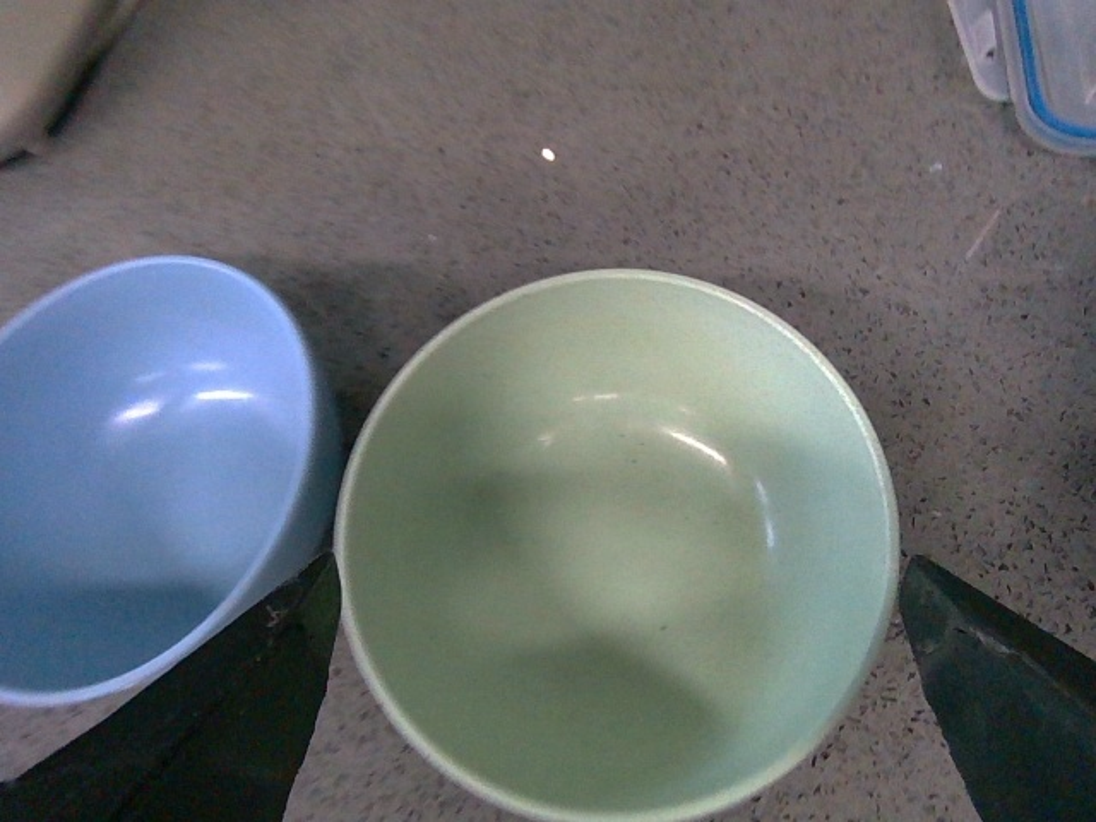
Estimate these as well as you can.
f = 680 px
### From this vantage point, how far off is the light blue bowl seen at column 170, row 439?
0.250 metres

